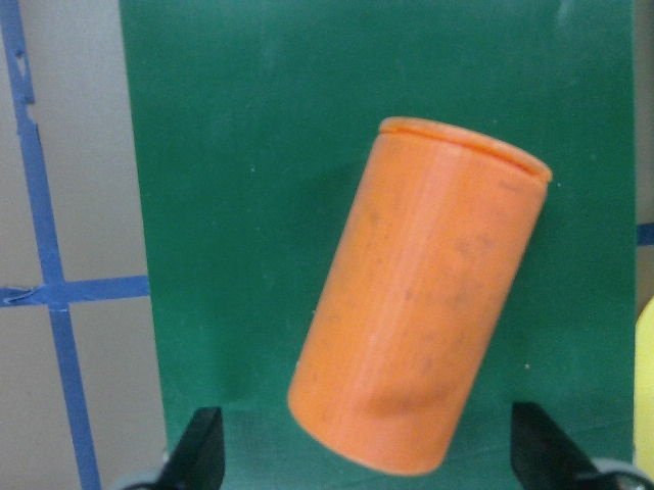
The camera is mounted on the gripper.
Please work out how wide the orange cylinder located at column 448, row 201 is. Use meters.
0.046 m
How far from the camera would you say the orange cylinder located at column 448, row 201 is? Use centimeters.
11.2 cm
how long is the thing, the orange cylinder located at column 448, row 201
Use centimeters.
8.6 cm
